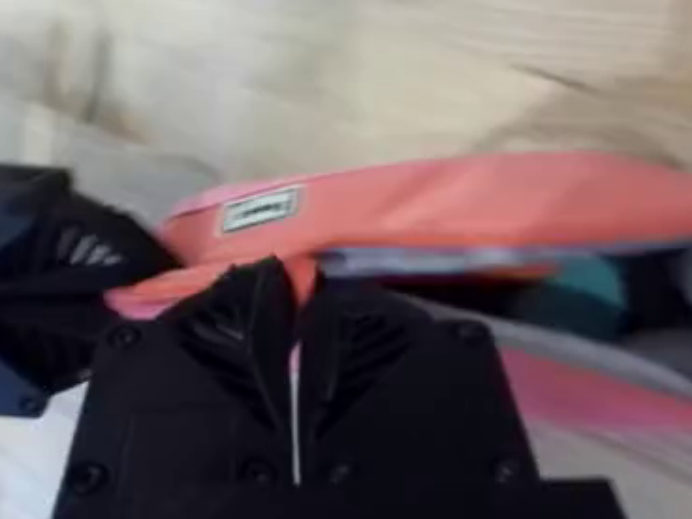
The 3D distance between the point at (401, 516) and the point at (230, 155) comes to 26 centimetres.
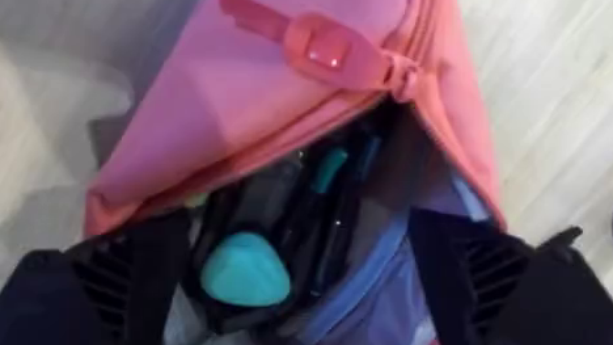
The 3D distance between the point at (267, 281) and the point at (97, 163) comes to 9 centimetres.
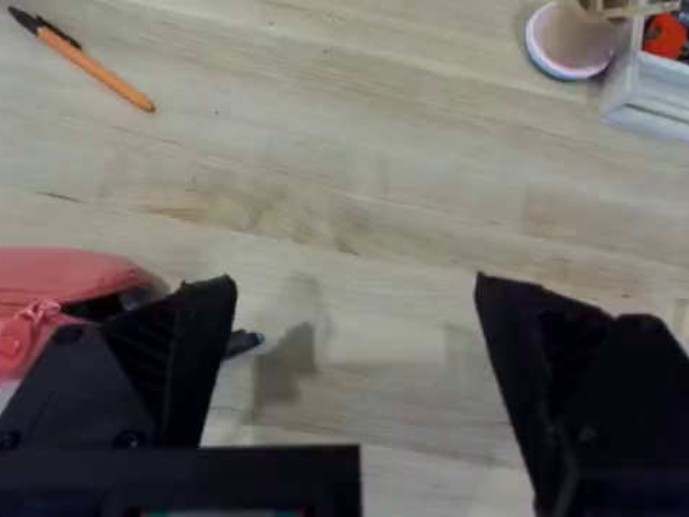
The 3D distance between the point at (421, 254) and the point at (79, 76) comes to 31 centimetres.
